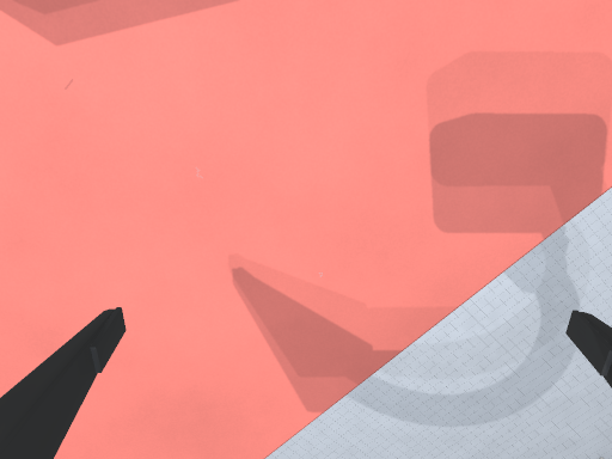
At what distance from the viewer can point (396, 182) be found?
15.1cm

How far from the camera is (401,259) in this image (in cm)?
16.3

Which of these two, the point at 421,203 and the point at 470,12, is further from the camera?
the point at 421,203

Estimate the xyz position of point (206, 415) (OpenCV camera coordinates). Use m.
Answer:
(-0.041, 0.076, 0.186)

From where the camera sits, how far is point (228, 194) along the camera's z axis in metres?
0.150

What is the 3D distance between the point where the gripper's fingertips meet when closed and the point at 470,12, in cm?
9.7

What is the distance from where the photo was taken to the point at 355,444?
49.29 inches

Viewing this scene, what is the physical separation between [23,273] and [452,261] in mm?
152

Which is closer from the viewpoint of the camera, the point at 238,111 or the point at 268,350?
the point at 238,111

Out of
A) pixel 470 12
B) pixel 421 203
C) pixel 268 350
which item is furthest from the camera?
pixel 268 350

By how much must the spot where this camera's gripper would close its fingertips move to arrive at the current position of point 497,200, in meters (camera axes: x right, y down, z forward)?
(0.056, -0.031, 0.049)

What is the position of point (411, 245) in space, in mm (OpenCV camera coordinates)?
(38, 6, 161)

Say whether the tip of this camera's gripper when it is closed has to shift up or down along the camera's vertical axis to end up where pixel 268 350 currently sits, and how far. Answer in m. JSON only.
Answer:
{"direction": "down", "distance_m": 0.026}

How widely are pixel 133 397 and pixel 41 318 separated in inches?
1.85

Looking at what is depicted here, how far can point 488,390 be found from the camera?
120.0 cm

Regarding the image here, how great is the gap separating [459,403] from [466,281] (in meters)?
1.190

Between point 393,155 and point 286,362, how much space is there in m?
0.090

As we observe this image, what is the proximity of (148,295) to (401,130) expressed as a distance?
105mm

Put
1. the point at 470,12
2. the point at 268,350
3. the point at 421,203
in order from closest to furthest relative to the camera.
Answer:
the point at 470,12 → the point at 421,203 → the point at 268,350

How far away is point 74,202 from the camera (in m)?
0.149

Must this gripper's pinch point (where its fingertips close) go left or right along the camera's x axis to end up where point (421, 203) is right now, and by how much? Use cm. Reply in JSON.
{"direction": "right", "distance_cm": 3.0}

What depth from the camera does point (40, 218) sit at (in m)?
0.151

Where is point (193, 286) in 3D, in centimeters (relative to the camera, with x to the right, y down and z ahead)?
(-4.1, 2.0, 16.3)

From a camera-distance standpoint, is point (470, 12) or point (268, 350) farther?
point (268, 350)

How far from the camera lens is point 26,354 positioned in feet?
0.561

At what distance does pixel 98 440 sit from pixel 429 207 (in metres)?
0.164

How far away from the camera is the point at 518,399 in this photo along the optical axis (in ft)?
3.993
